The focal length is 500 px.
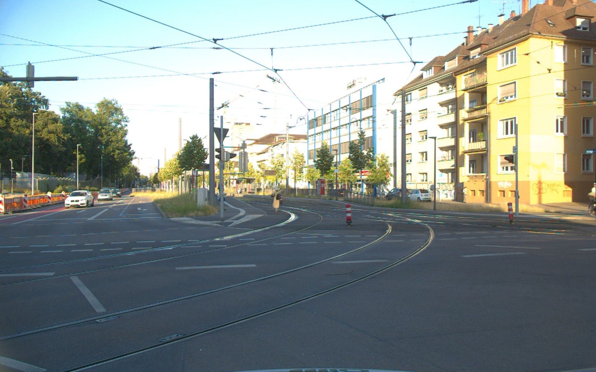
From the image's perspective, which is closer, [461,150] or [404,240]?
[404,240]

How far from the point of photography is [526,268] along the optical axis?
30.1ft

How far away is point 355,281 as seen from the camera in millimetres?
8082

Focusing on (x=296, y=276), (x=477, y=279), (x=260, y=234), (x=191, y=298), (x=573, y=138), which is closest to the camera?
(x=191, y=298)

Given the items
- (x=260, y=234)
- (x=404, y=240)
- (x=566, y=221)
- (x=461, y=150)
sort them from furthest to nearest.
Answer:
(x=461, y=150), (x=566, y=221), (x=260, y=234), (x=404, y=240)

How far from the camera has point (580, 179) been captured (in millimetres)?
47670

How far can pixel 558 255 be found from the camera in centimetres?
1049

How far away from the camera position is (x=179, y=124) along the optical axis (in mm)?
63738

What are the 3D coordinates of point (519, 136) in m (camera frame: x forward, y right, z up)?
(47.37, 20.50, 4.21)

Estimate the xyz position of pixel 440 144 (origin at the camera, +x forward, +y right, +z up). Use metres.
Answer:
(64.81, 17.76, 4.79)

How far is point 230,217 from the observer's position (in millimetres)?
24889

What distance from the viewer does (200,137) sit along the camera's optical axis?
4138cm

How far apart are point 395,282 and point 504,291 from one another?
164cm

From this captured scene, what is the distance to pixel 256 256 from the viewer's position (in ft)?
35.9

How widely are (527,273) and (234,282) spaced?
16.2 feet

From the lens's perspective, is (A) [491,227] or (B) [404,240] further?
(A) [491,227]

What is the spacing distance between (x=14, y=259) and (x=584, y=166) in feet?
164

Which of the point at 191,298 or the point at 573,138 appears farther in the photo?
the point at 573,138

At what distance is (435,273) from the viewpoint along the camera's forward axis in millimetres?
8710

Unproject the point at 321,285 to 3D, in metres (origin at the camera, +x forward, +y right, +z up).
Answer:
(7.82, 0.28, -1.53)

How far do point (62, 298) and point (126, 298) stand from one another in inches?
35.8

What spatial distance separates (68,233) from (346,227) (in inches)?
394

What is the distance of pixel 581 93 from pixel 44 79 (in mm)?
46604
